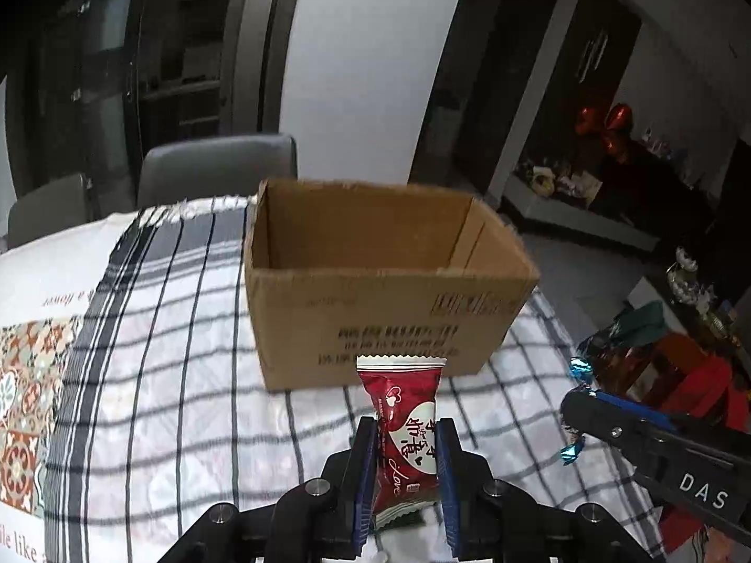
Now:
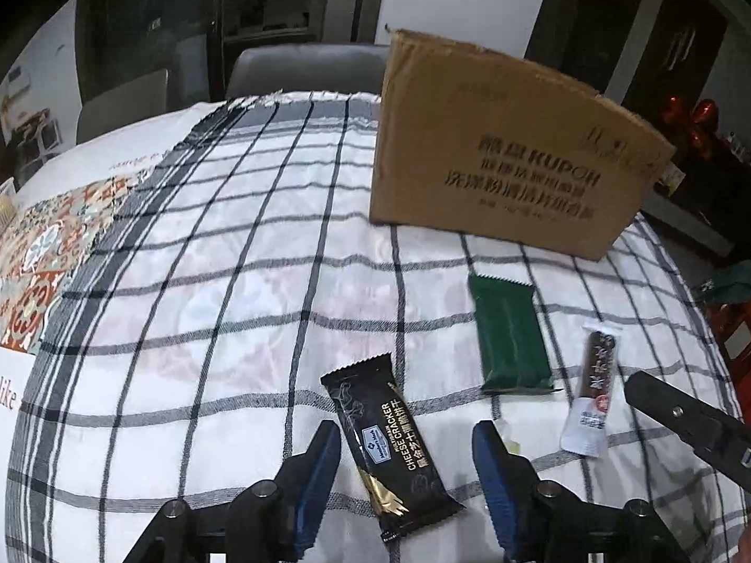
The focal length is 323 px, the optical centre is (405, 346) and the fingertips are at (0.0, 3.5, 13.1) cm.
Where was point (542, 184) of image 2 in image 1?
[403, 346]
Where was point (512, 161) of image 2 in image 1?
[371, 339]
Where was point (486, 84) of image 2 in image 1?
[332, 296]
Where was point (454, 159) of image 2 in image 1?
[321, 347]
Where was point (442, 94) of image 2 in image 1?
[294, 310]
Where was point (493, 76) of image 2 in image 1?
[338, 288]
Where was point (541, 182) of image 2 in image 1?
[402, 345]
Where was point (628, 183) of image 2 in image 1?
[489, 323]
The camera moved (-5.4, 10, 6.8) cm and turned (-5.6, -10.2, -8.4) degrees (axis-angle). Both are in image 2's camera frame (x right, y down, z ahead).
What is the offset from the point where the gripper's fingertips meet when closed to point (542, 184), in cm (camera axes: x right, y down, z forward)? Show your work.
In image 1: (403, 346)
Lens distortion: too large to triangulate
Depth by eye ≈ 20.9 cm
Right of the camera ≈ 10.4 cm
Down from the camera ≈ -12.4 cm
Offset = (right, down, depth) − fingertips = (10.4, -12.4, 20.9) − (0.0, 3.5, 13.1) = (10.4, -15.9, 7.8) cm
Between the fingers? no
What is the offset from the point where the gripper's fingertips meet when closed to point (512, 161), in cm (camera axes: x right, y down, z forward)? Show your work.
In image 1: (371, 339)
Lens distortion: too large to triangulate
Depth by eye ≈ 19.5 cm
Right of the camera ≈ 7.7 cm
Down from the camera ≈ -13.2 cm
Offset = (right, down, depth) − fingertips = (7.7, -13.2, 19.5) − (0.0, 3.5, 13.1) = (7.7, -16.7, 6.4) cm
Between the fingers? no
